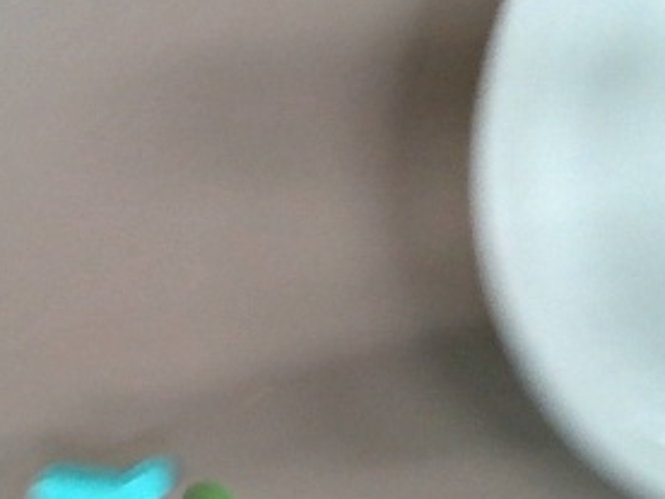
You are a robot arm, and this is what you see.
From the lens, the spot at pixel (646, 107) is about 21.7 centimeters away.
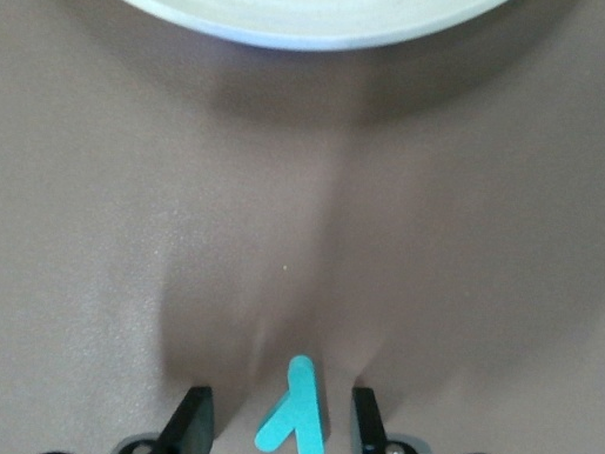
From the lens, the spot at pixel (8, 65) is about 14.2 centimeters away.
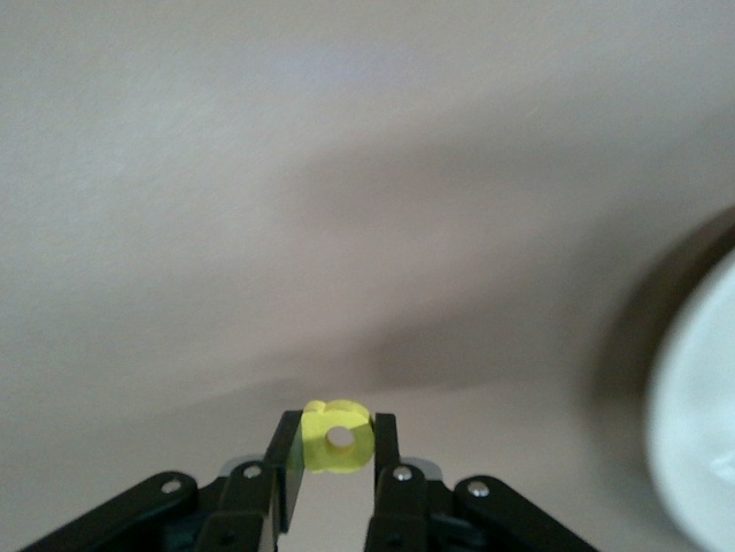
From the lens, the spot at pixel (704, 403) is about 20.4 centimeters away.
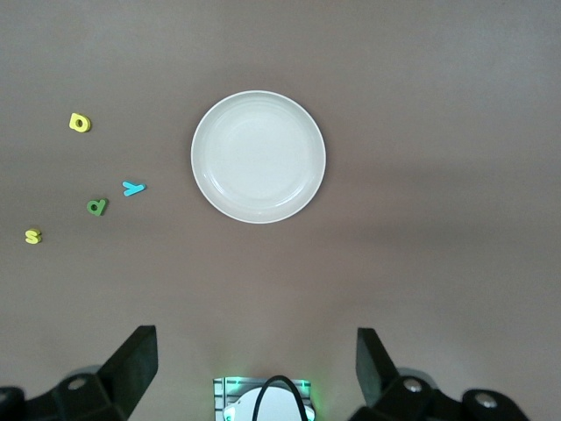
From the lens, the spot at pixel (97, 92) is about 48.9 centimeters away.
